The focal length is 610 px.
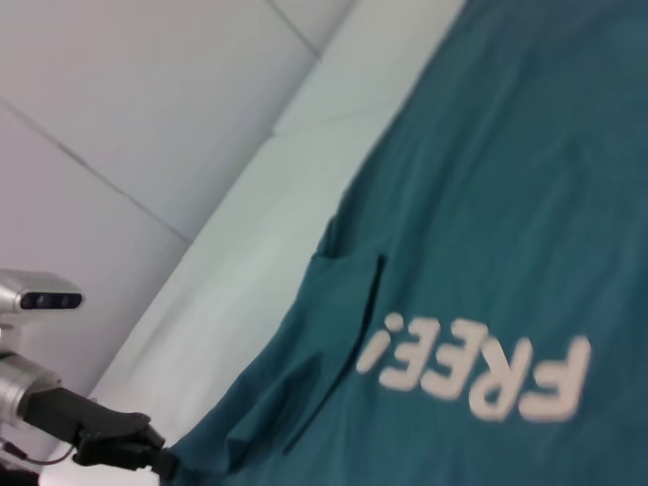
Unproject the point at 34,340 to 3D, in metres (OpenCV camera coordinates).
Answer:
(-0.422, 0.135, 0.888)

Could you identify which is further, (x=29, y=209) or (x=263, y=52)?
(x=263, y=52)

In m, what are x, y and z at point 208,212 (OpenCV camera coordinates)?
(-0.201, -0.057, 1.016)

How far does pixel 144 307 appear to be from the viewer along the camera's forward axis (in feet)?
3.19

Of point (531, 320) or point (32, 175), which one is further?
point (32, 175)

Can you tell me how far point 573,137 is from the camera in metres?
0.44

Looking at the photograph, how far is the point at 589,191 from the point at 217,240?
584 mm

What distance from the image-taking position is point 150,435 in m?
0.51

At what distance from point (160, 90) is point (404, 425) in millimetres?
739

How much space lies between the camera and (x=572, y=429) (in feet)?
0.99

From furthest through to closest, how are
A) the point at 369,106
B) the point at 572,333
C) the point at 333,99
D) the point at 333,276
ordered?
1. the point at 333,99
2. the point at 369,106
3. the point at 333,276
4. the point at 572,333

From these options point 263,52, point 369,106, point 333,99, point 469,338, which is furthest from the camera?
point 263,52

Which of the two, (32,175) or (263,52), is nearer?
(32,175)

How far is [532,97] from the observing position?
1.658 ft

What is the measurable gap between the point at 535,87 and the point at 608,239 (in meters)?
0.20

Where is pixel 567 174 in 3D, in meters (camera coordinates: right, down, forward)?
(0.160, -0.048, 0.416)

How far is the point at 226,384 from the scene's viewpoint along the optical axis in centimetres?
60.3

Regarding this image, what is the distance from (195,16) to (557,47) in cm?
63.1

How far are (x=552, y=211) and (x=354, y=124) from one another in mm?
402

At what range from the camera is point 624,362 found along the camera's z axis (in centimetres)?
30.1

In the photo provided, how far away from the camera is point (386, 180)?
0.60 meters

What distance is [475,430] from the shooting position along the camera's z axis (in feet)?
1.13

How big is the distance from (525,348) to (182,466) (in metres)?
0.30
